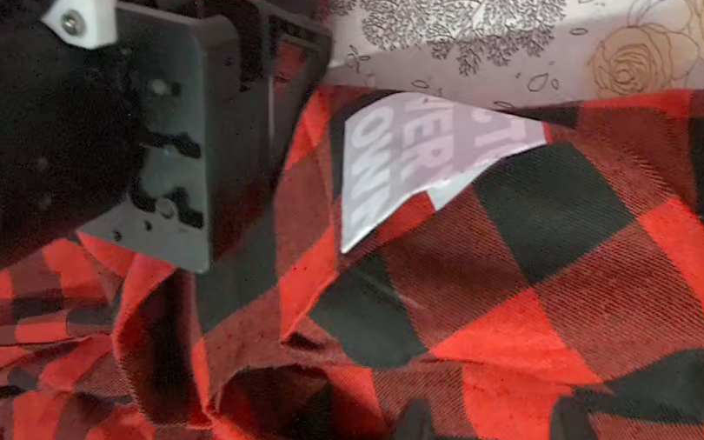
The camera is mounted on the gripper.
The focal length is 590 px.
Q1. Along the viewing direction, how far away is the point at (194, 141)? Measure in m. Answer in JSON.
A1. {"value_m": 0.178}

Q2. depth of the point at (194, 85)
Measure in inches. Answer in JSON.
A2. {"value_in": 6.6}

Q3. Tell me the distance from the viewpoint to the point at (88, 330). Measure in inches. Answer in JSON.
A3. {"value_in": 13.4}

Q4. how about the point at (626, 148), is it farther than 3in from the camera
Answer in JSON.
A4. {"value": true}

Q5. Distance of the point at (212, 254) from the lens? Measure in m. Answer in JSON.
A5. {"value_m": 0.200}

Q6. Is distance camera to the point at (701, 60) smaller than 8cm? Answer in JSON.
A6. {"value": false}

